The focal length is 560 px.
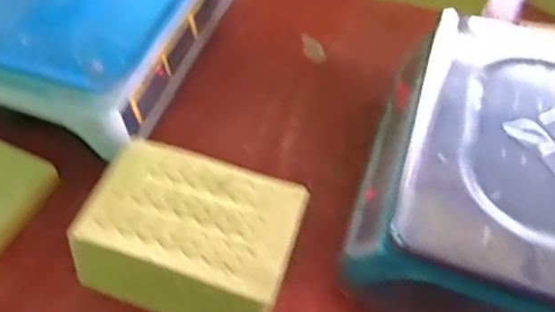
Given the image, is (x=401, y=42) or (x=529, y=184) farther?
(x=401, y=42)

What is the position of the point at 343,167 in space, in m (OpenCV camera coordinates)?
(0.064, 0.013, 0.590)

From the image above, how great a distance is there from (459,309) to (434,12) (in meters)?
0.416

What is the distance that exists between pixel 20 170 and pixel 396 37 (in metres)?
0.475

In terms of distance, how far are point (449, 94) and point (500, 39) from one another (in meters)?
0.104

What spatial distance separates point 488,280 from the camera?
1.354ft

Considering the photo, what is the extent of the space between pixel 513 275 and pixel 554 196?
9.0 centimetres

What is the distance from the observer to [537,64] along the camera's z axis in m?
0.554

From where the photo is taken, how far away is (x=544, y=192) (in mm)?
466

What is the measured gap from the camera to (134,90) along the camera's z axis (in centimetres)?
51.8

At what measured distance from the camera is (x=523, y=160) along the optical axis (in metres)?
0.484

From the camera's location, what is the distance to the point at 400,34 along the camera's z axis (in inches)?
28.82

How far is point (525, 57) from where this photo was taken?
565 millimetres

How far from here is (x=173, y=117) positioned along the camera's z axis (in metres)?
0.606

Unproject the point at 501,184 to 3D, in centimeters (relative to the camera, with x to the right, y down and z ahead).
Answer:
(17.0, 2.3, 46.2)

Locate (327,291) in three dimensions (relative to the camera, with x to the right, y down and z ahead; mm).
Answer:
(41, 118, 487)

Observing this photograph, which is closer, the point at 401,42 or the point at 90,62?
the point at 90,62

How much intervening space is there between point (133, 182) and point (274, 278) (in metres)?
0.141

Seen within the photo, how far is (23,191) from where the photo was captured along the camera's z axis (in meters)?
0.508

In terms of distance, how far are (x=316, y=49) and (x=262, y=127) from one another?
14.6 cm
